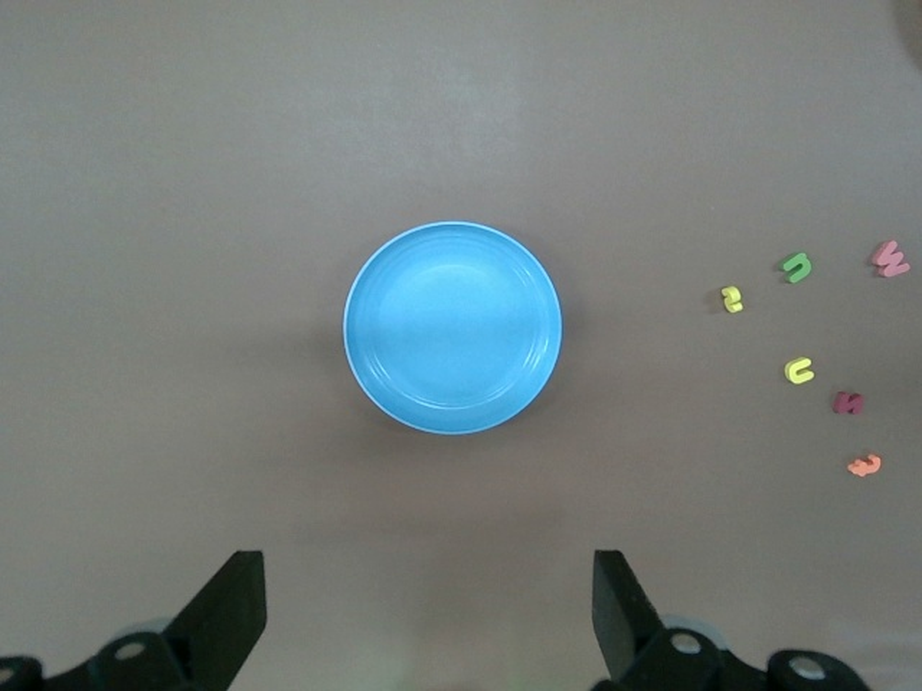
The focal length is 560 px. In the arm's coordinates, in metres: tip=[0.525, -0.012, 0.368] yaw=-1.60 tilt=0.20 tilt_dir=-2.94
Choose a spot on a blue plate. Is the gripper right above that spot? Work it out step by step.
Blue plate: at (453, 308)
Spot straight below the gripper: (435, 310)
Offset right in the picture ~ 0.016 m
Offset up in the picture ~ 0.000 m
Picture right, in the arm's axes = (cos(yaw), sin(yaw)) = (cos(-1.60), sin(-1.60)) = (-0.029, -1.000)
Picture up, in the arm's axes = (-sin(yaw), cos(yaw)) = (1.000, -0.029)
Move = offset right * picture right + offset up * picture up = 0.016 * (-0.029, -1.000) + 0.000 * (1.000, -0.029) = (0.000, -0.016) m
New position = tip + move = (0.525, -0.012) + (0.000, -0.016) = (0.525, -0.028) m
Length of the move = sqrt(0.000**2 + (-0.016)**2) = 0.016 m
Lined up (within 0.02 m)? 0.016 < 0.02, so yes
